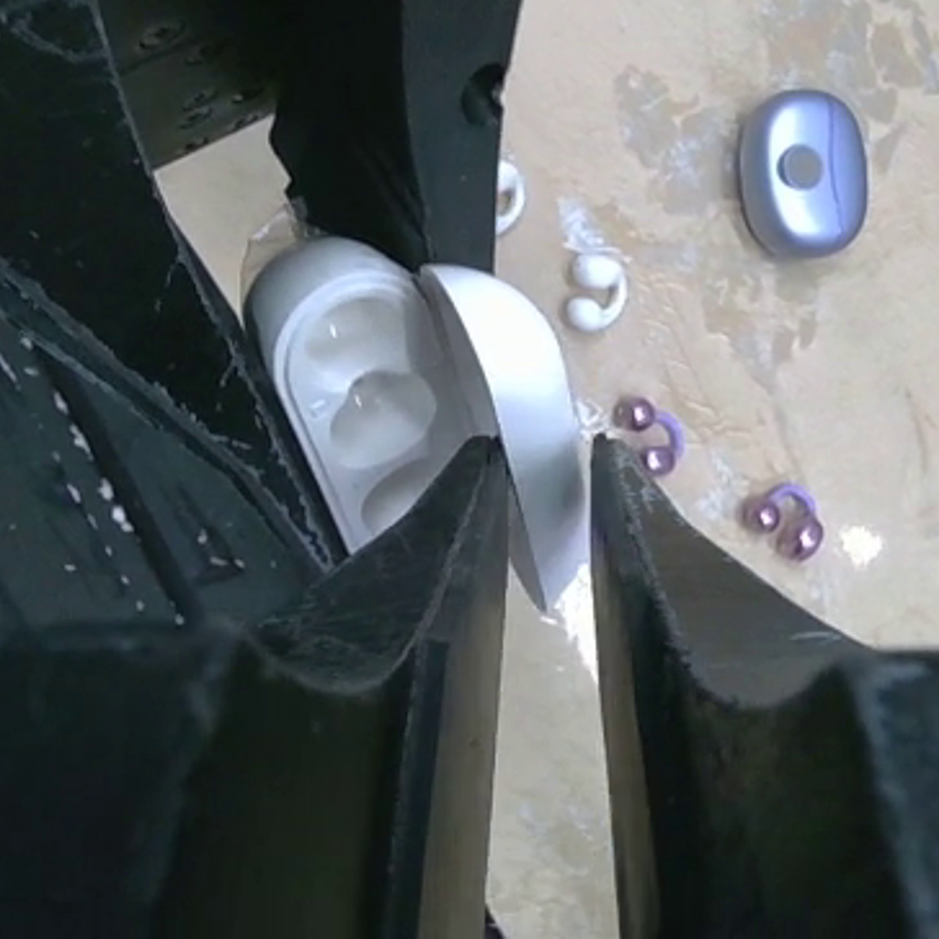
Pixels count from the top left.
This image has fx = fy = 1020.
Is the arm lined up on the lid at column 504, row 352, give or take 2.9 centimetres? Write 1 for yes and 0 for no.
1

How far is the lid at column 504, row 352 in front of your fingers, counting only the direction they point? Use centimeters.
0.8 centimetres

